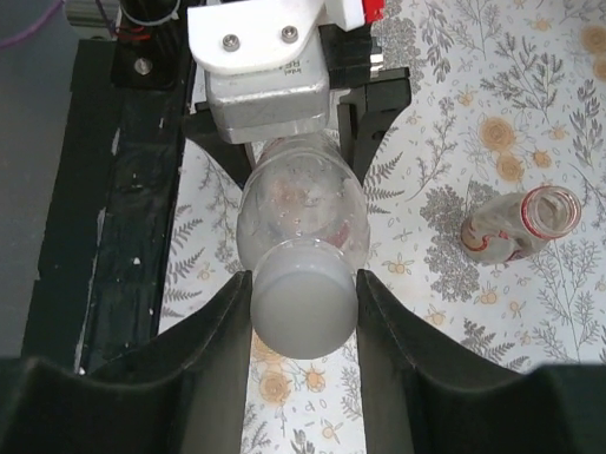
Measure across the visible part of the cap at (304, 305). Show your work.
Actual span ≈ 3.5 cm
Edge pixels: (304, 244), (304, 359)
Span in the image = 359 - 244 = 115 px
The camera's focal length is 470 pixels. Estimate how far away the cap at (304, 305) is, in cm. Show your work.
Depth = focal length × actual span / span in the image = 470 × 3.5 / 115 = 14.3 cm
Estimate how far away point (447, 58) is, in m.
0.53
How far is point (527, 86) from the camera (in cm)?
52.2
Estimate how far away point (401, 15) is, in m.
0.54
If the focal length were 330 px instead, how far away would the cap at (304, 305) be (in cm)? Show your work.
Depth = focal length × actual span / span in the image = 330 × 3.5 / 115 = 10.0 cm
